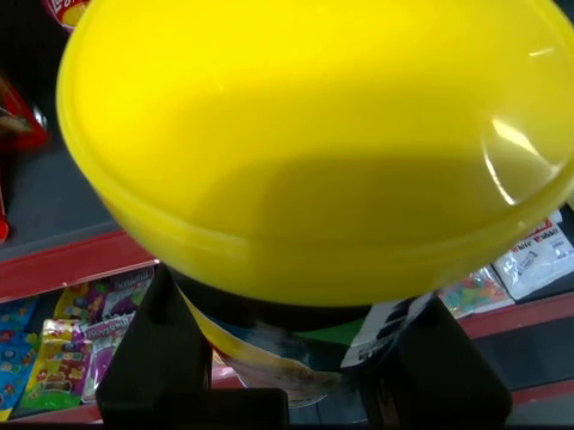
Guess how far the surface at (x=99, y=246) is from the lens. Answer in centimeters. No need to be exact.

32 centimeters

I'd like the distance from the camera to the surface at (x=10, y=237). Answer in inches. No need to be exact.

13 inches

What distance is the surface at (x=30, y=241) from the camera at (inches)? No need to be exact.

13 inches

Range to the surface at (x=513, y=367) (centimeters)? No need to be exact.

96 centimeters

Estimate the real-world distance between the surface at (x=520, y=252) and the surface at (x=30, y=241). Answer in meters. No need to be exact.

0.70 meters

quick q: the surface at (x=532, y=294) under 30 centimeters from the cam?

No

